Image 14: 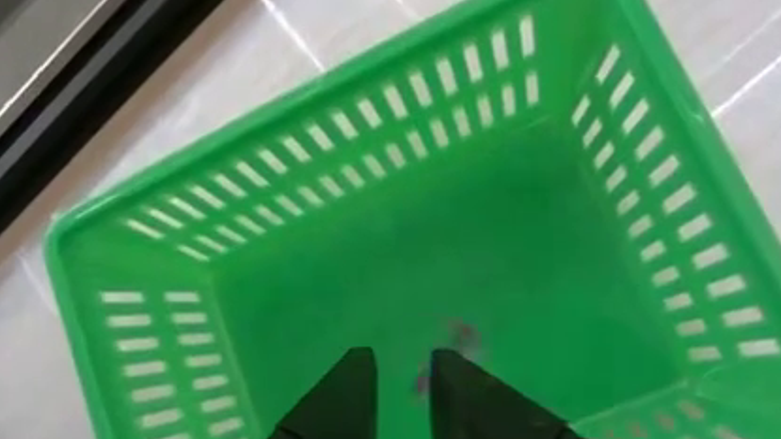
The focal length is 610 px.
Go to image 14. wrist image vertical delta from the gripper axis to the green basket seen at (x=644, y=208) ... 1.9 centimeters up
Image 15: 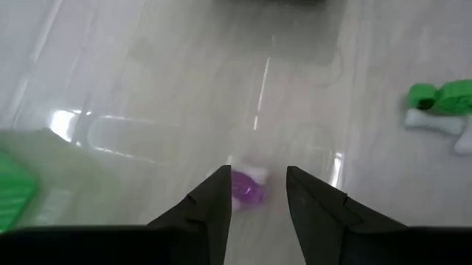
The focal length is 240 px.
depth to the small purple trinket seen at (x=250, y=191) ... 12.9 centimeters
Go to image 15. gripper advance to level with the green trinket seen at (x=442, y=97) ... 1.8 centimeters
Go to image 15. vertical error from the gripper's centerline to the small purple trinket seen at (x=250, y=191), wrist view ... 1.8 centimeters down
